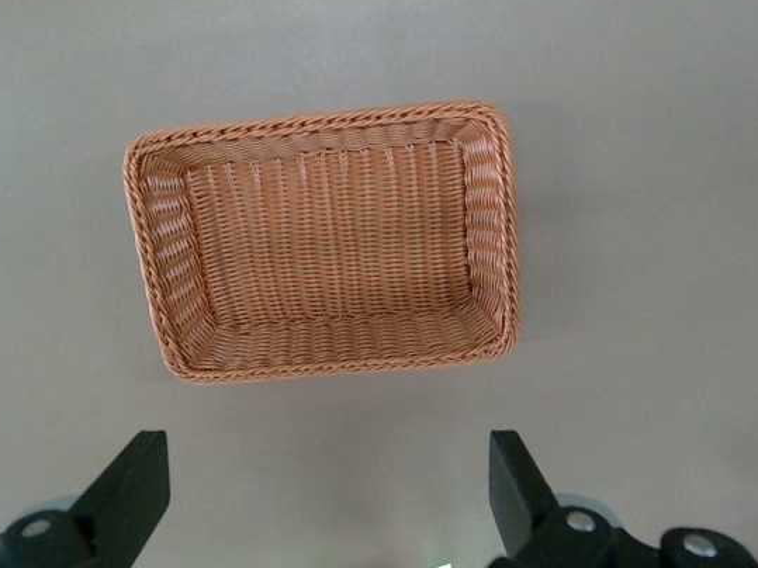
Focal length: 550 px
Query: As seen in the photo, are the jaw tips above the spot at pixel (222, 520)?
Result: Yes
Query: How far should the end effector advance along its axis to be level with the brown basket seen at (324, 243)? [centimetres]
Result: 38.7 cm
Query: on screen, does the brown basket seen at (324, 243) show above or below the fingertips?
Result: Above
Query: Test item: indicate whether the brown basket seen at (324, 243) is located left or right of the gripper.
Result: Left
